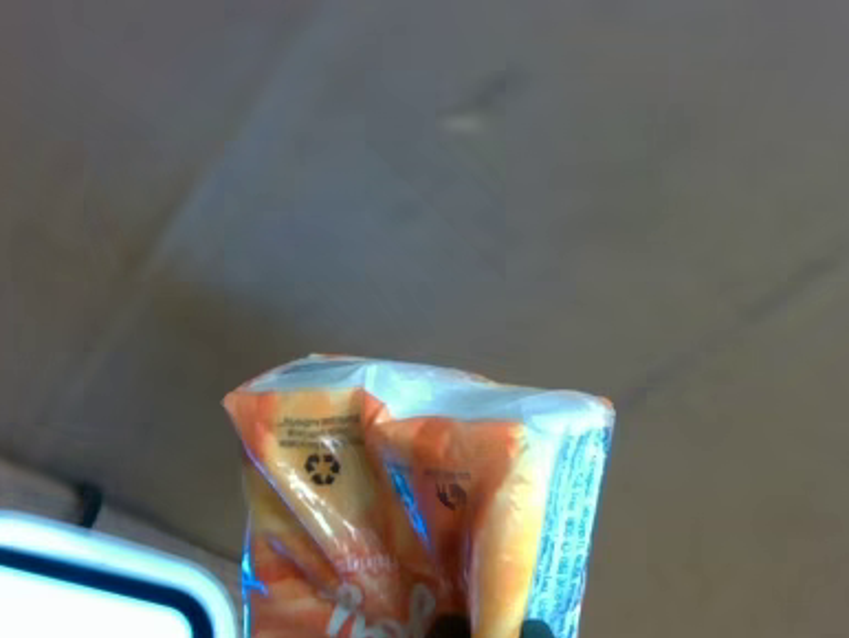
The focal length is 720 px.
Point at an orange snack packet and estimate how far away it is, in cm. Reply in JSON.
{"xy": [425, 469], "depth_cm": 9.2}
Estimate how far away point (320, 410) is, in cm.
9.9
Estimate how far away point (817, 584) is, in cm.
29.2
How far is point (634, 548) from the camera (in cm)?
28.6
